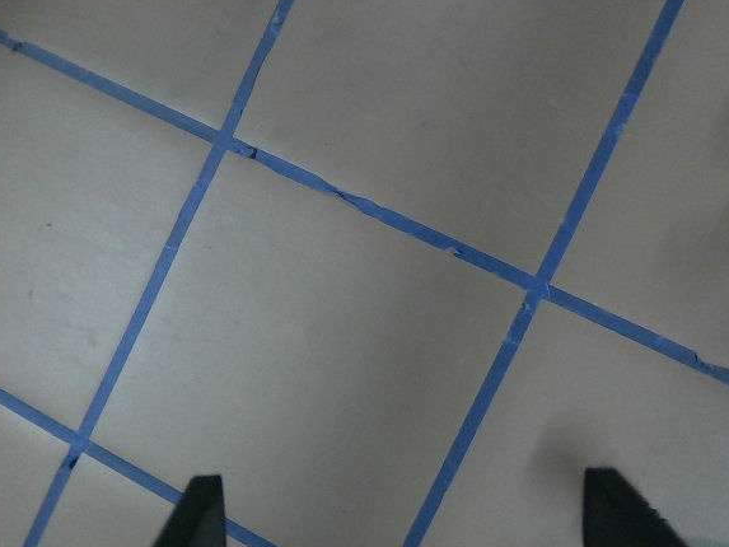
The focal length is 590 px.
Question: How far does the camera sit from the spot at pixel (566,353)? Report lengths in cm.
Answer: The depth is 38.5 centimetres.

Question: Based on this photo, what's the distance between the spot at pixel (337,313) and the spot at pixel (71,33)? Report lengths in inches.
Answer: Somewhere around 11.3 inches.

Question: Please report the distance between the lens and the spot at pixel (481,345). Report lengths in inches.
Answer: That's 15.4 inches.

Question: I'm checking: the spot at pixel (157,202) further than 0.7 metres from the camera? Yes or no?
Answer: no

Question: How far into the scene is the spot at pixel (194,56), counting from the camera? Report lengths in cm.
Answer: Depth: 42.2 centimetres.

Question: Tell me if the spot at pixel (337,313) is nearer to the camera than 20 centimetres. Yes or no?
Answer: no

